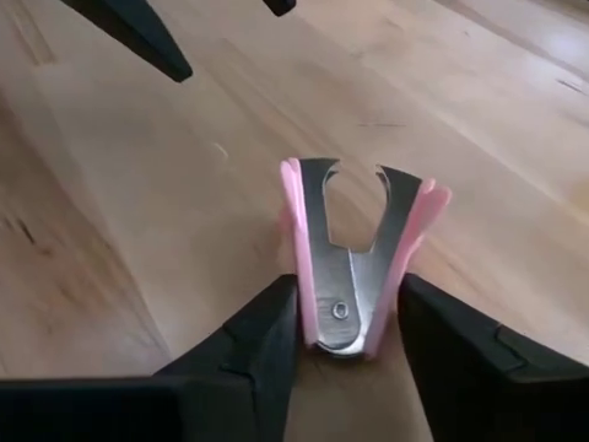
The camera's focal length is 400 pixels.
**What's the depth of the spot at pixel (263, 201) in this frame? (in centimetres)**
13.4 cm

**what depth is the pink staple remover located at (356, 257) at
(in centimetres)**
10.4 cm

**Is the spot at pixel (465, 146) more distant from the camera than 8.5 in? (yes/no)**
No

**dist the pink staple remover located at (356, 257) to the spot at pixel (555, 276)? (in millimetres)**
65 mm

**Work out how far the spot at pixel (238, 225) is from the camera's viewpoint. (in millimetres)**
128 mm

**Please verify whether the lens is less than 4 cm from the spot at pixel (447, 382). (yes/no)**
No

